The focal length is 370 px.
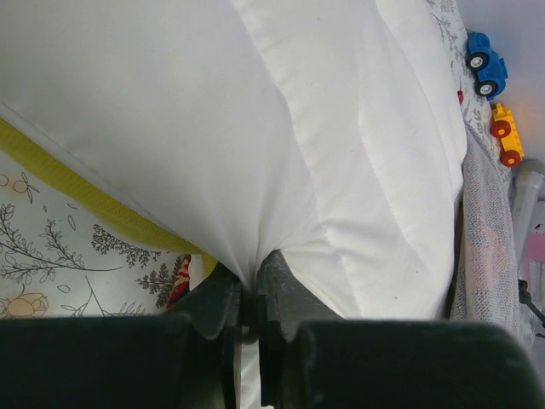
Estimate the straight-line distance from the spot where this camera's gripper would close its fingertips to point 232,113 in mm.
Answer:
58

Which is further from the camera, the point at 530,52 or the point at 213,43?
the point at 530,52

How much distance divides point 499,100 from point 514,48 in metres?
0.091

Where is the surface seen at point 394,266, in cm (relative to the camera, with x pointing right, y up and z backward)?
(7.1, -3.6, -21.6)

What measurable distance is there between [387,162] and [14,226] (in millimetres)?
214

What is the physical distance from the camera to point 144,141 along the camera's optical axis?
12.8 cm

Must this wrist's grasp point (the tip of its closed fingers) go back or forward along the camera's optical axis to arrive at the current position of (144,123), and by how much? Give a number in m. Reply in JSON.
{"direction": "back", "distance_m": 0.021}

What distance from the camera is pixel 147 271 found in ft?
0.791

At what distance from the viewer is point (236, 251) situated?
125 mm

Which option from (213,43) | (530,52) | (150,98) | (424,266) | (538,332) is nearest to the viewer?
(150,98)

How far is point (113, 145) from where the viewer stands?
0.409 feet

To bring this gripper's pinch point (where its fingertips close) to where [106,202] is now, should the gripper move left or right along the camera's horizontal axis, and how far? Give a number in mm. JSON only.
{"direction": "left", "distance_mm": 55}

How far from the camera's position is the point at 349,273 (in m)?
0.189

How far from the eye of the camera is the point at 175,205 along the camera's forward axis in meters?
0.130

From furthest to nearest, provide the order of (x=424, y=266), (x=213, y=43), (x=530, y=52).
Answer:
1. (x=530, y=52)
2. (x=424, y=266)
3. (x=213, y=43)

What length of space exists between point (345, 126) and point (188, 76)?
0.301 ft

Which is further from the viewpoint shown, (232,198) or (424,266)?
(424,266)

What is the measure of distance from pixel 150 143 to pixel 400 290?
167 millimetres

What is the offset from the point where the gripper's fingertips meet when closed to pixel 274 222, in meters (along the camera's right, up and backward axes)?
(0.007, 0.013, -0.003)

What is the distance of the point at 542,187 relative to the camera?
2.131ft

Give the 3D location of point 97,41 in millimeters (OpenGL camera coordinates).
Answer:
(-60, 56, -123)

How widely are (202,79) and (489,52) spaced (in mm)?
532

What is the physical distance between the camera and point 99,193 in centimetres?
13.2

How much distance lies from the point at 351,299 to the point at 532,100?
59.1 cm

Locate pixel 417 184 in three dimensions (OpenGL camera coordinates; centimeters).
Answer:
(9.3, 1.3, -23.7)

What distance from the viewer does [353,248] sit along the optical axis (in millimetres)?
193
